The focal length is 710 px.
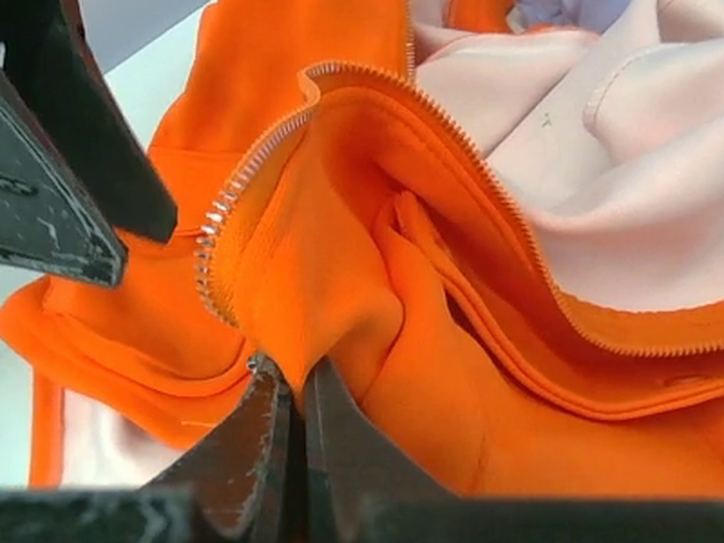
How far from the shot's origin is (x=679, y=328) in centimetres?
25.3

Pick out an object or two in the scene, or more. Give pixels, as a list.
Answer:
- zipper teeth (221, 212)

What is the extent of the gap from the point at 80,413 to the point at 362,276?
0.342 metres

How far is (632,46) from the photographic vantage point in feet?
1.161

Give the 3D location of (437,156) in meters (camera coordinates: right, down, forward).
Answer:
(0.018, -0.027, 0.171)

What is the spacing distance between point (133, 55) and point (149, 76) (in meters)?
0.111

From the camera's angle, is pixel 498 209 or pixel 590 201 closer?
pixel 498 209

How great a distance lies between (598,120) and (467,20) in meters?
0.201

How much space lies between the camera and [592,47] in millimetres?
383

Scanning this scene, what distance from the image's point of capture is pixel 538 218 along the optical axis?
25.6cm

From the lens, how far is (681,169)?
0.250 m

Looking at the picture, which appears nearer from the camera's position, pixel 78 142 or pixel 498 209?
pixel 498 209

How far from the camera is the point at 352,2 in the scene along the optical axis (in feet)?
1.378

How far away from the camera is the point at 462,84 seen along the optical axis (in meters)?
0.413

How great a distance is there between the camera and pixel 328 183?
14.7cm

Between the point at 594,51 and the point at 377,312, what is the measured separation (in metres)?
0.287

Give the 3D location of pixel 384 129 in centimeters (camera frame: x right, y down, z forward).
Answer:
(0.5, -3.2, 16.3)

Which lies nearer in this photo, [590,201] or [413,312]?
[413,312]
